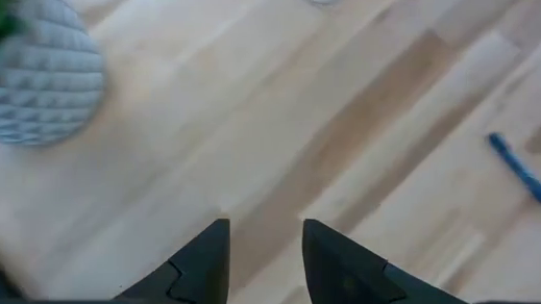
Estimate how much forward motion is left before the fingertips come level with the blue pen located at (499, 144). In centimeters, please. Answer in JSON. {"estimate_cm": 21.5}
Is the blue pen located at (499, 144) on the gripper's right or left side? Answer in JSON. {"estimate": "right"}
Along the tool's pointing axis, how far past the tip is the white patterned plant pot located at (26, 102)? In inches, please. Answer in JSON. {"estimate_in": 5.4}
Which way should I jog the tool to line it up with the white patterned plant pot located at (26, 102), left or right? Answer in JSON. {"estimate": "left"}
